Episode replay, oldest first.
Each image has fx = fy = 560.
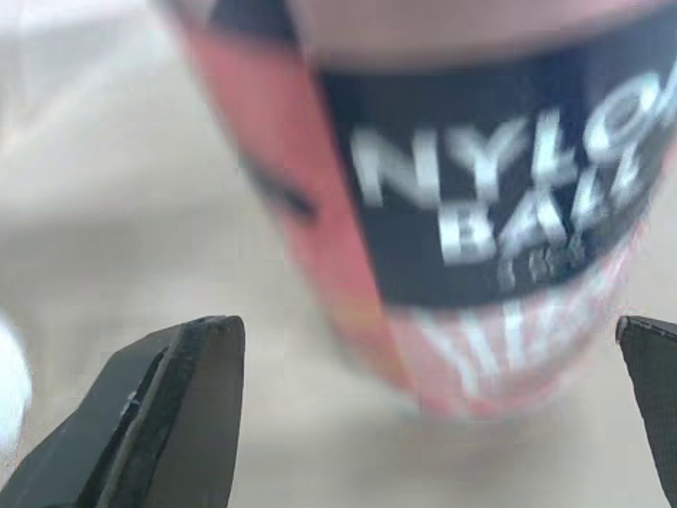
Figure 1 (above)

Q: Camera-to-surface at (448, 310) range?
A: 79 mm
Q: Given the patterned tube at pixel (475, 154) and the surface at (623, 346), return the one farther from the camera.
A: the surface at (623, 346)
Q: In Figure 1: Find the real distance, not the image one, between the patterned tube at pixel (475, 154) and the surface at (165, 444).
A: 47 mm
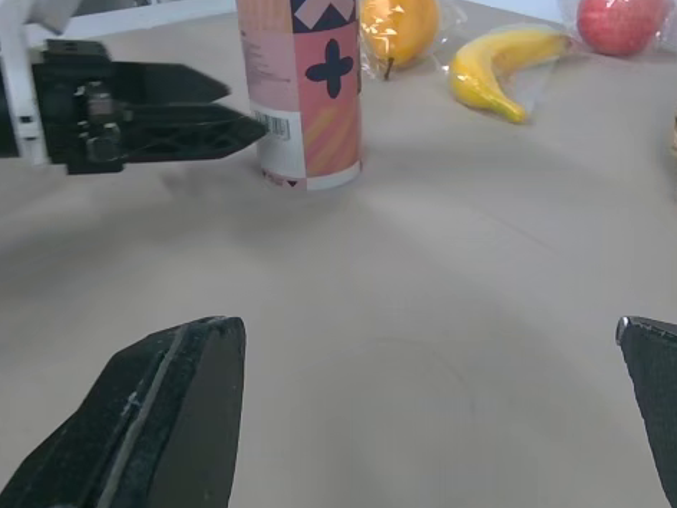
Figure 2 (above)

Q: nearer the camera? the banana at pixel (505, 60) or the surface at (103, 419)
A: the surface at (103, 419)
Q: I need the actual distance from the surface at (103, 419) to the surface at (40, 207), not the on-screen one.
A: 298 mm
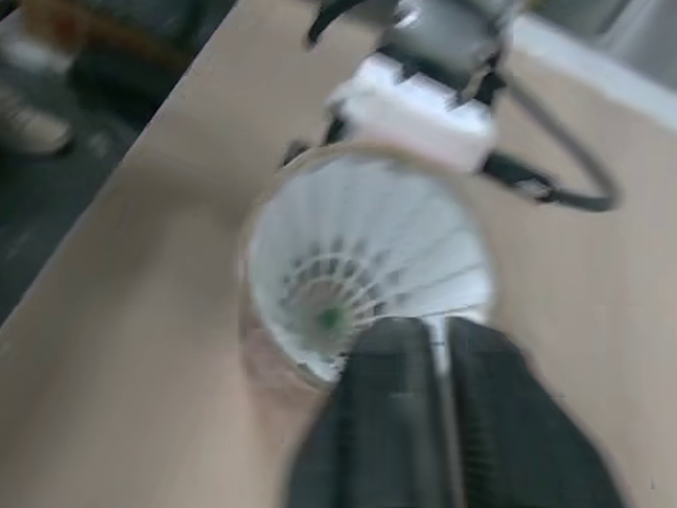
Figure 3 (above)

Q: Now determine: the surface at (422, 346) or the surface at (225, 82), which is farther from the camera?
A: the surface at (225, 82)
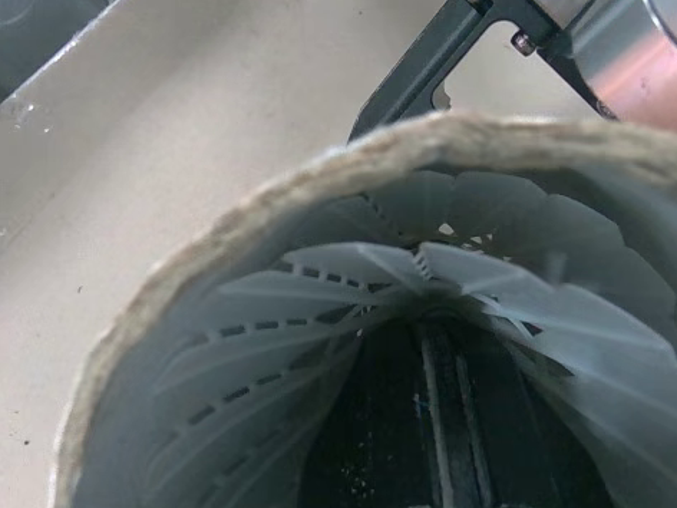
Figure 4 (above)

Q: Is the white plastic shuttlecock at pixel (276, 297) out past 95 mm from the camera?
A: no
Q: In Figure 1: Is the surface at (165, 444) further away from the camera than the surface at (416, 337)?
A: no
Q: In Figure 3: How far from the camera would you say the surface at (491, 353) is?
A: 75 mm
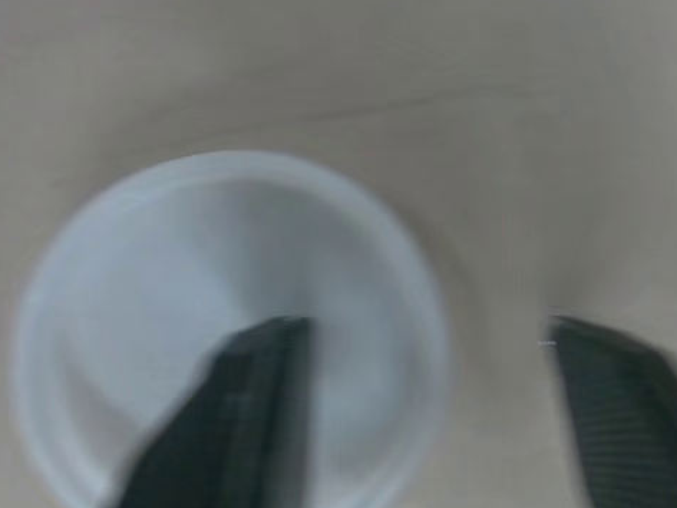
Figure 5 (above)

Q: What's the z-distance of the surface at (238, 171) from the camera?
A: 96 mm
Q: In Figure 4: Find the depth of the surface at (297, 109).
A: 179 mm
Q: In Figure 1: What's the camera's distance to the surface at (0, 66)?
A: 198 mm
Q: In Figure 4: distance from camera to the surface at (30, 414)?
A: 154 mm
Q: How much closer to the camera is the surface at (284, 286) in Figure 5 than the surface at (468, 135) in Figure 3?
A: 75 mm
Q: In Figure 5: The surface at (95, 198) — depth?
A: 99 mm
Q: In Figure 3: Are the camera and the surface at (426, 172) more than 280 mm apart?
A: no
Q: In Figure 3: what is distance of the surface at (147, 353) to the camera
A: 249 mm
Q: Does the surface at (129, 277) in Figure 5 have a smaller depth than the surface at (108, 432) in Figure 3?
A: yes
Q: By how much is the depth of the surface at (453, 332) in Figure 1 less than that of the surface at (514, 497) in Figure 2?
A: 82 mm
